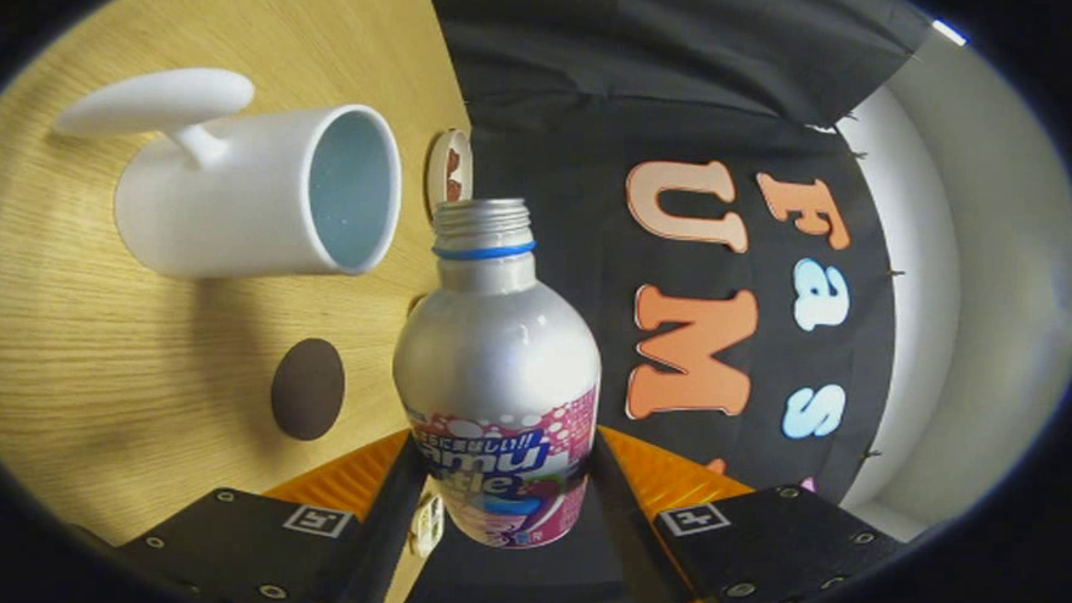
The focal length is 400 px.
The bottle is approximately 61 mm in width.
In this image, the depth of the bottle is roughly 101 mm.
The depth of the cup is 100 mm.
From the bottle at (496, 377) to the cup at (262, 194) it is 91 mm.
